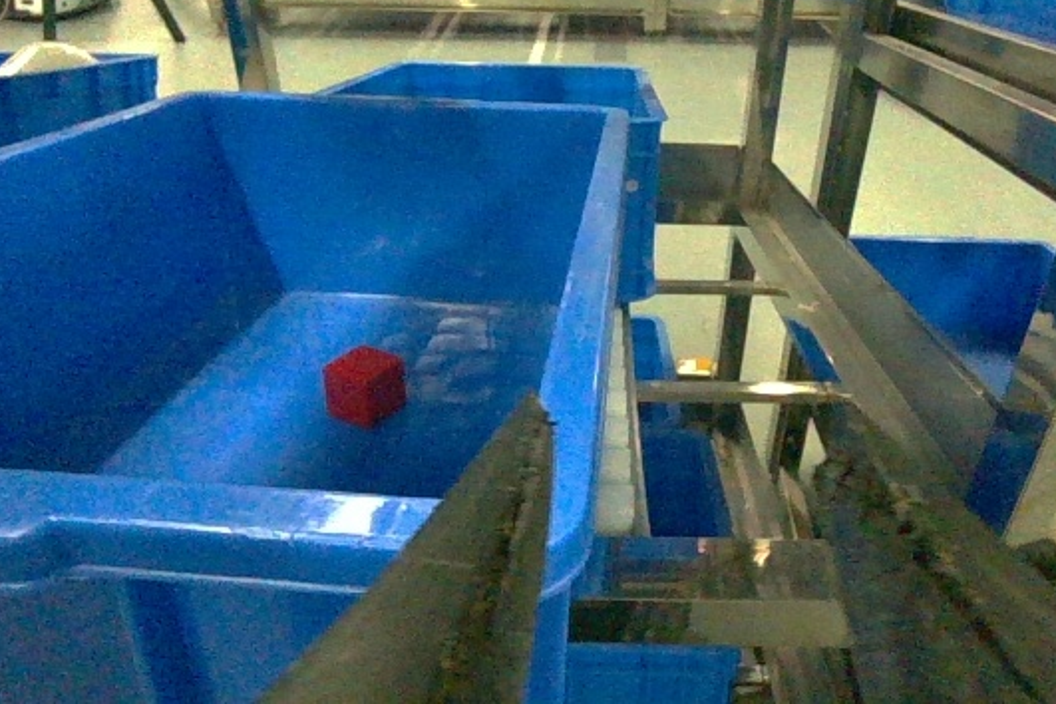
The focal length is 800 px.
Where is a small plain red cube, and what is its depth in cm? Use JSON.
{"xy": [364, 384], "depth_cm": 48.7}
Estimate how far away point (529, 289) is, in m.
0.67
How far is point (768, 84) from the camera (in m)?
1.01
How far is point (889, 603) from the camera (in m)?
0.08
